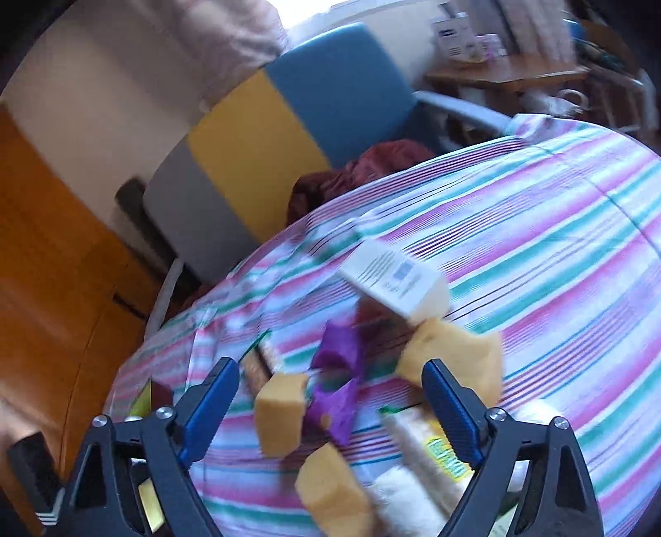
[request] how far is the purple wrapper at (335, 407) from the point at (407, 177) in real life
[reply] Estimated: 32.8 cm.
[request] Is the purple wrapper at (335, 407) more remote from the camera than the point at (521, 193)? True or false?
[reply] False.
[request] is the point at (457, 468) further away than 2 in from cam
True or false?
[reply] True.
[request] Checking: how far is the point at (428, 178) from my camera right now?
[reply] Around 32.9 cm.
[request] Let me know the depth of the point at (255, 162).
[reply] Depth: 75.0 cm.
